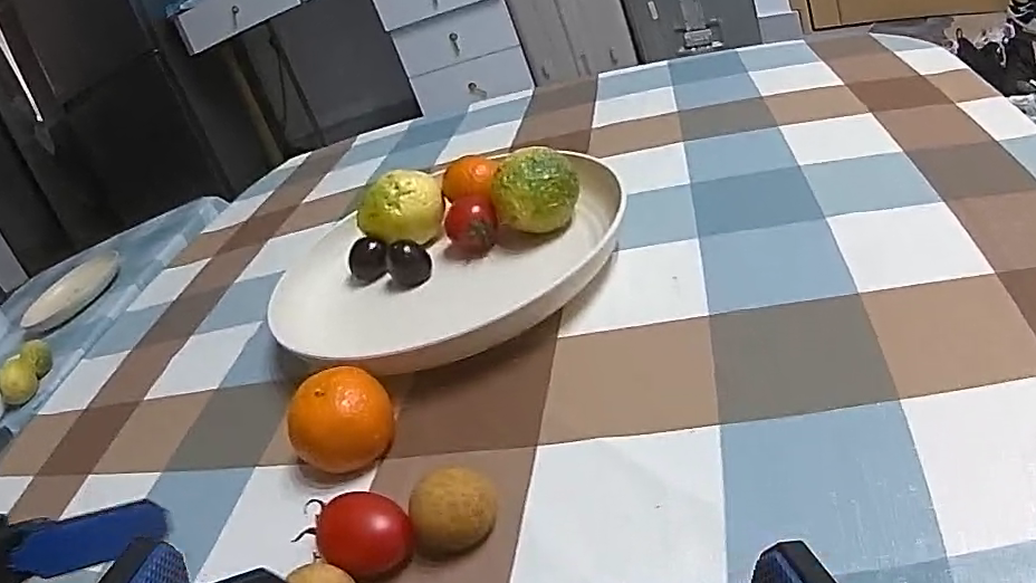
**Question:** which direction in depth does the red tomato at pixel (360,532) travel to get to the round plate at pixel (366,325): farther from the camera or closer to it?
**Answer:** farther

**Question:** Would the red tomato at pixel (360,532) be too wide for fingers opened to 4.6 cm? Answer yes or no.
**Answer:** no

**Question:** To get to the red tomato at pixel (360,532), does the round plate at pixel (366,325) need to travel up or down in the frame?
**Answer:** down

